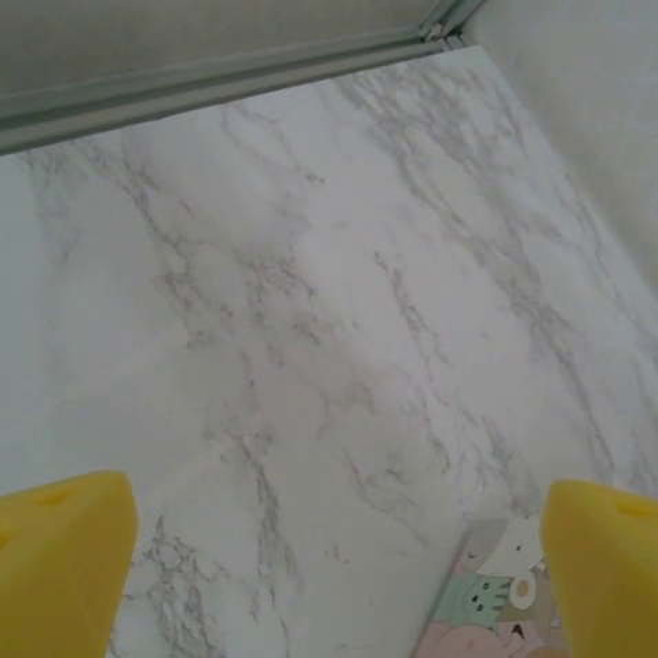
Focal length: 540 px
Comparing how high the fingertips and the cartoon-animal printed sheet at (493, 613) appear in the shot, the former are higher.
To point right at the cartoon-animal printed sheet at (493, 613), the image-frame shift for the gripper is down.
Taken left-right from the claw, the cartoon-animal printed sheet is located 8.3 centimeters right.
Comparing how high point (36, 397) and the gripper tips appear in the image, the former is higher.
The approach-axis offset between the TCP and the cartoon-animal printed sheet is 10.2 centimeters.
